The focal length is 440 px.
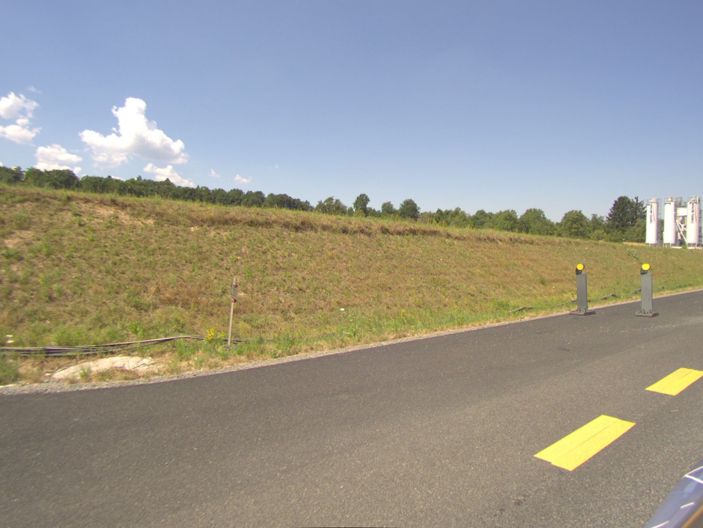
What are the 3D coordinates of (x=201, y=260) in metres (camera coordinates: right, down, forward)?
(-3.96, -0.10, 11.47)

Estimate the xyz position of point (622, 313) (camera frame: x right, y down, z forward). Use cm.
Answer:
(787, 137, 1274)

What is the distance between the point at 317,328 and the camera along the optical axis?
1042 centimetres

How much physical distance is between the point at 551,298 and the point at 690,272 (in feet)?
94.1

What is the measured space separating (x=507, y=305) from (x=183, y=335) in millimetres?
11224

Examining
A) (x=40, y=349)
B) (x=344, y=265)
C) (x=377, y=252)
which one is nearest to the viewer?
(x=40, y=349)

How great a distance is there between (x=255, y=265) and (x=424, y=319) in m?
4.99

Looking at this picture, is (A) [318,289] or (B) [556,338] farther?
(A) [318,289]

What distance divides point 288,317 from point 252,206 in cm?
544

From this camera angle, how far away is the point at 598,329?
31.5 feet

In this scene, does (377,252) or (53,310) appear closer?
(53,310)

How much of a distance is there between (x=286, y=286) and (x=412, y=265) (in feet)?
20.2

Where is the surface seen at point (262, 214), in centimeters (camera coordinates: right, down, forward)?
(-303, -162, 1483)

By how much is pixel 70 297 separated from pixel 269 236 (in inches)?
240

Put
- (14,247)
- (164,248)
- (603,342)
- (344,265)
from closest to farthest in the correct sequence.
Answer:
(603,342), (14,247), (164,248), (344,265)

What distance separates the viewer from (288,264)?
1290 cm

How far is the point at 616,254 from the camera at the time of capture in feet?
106

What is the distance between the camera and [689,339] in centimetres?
840

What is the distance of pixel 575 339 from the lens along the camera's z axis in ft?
27.5

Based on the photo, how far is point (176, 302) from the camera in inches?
385

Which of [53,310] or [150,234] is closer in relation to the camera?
[53,310]

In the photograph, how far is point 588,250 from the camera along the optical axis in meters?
29.8

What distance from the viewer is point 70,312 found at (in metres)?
8.40
